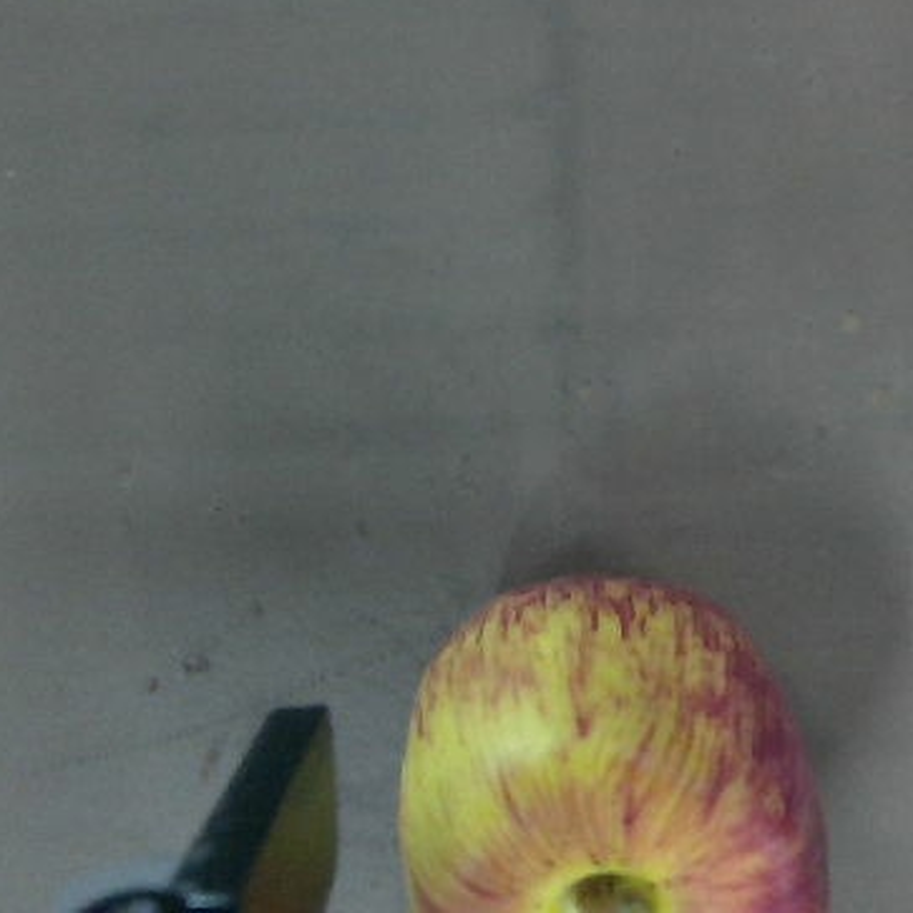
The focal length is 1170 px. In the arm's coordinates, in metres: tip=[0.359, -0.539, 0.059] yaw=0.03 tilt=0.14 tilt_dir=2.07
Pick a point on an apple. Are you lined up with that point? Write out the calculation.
Apple: pixel (604, 760)
Spot straight below the gripper: (683, 733)
Gap right in the picture ≈ -0.010 m
Gap up in the picture ≈ -0.001 m
Picture right, in the arm's axes = (cos(yaw), sin(yaw)) = (cos(0.03), sin(0.03)) = (1.000, 0.030)
Picture up, in the arm's axes = (-sin(yaw), cos(yaw)) = (-0.030, 1.000)
Move = gap right · picture right + gap up · picture up = -0.010 · (1.000, 0.030) + (-0.001) · (-0.030, 1.000) = (-0.010, -0.001) m
Goal = tip + move = (0.359, -0.539) + (-0.010, -0.001) = (0.349, -0.540) m
Length of the move = √((-0.010)² + (-0.001)²) = 0.010 m
Lined up (within 0.02 m)? 0.010 < 0.02, so yes
